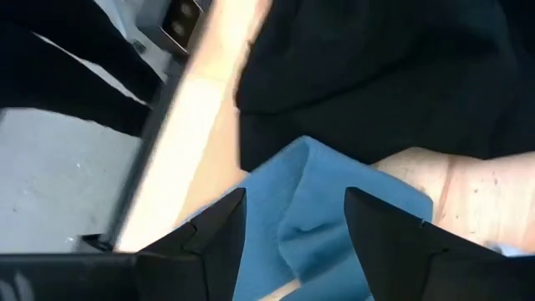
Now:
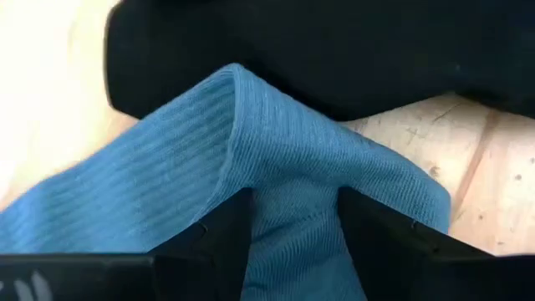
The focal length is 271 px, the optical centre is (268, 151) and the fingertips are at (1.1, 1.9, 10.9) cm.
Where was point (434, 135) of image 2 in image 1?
[419, 170]
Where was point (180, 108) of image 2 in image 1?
[273, 163]
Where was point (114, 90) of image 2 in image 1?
[241, 159]
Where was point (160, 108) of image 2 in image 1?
[261, 165]
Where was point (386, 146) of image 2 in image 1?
[390, 175]
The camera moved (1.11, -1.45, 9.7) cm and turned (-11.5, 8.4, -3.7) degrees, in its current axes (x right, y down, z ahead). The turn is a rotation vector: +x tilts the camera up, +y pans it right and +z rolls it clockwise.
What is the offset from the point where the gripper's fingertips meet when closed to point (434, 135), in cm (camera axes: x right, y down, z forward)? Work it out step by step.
In image 1: (419, 170)
Lens distortion: small
Without the rotation = (419, 170) rotated by (11.5, -8.4, 3.7) degrees = (371, 124)
Shift in x = 371 − 434 = -63 px
Pixels from centre = 371 − 268 = 103 px
Depth = (focal length × move right − pixels from centre × move ahead) / shift = (271 × 1.11 − 103 × 9.7) / (-63) = (300.81 − 999.1) / (-63) = -698.29 / (-63) = 11.1 cm
Right of the camera = (x − centre x) × depth / focal length = (434 − 268) × 11.1 / 271 = 6.8 cm
Down from the camera = (y − centre y) × depth / focal length = (135 − 151) × 11.1 / 271 = -0.7 cm
From the fingertips = (right, down, depth) − fingertips = (6.8, -0.7, 11.1) − (1.1, 1.9, 10.9) = (5.7, -2.6, 0.2) cm
Between the fingers? no
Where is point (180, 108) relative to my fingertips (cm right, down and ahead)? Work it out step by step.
In image 1: (273, 163)
Lens distortion: small
Without the rotation = (273, 163) rotated by (11.5, -8.4, 3.7) degrees = (234, 107)
Shift in x = 234 − 180 = 54 px
Pixels from centre = 234 − 268 = -34 px
Depth = (focal length × move right − pixels from centre × move ahead) / shift = (271 × 1.11 − (-34) × 9.7) / 54 = (300.81 − (-329.8)) / 54 = 630.61 / 54 = 11.7 cm
Right of the camera = (x − centre x) × depth / focal length = (180 − 268) × 11.7 / 271 = -3.8 cm
Down from the camera = (y − centre y) × depth / focal length = (108 − 151) × 11.7 / 271 = -1.9 cm
From the fingertips = (right, down, depth) − fingertips = (-3.8, -1.9, 11.7) − (1.1, 1.9, 10.9) = (-4.9, -3.8, 0.8) cm
Between the fingers? no
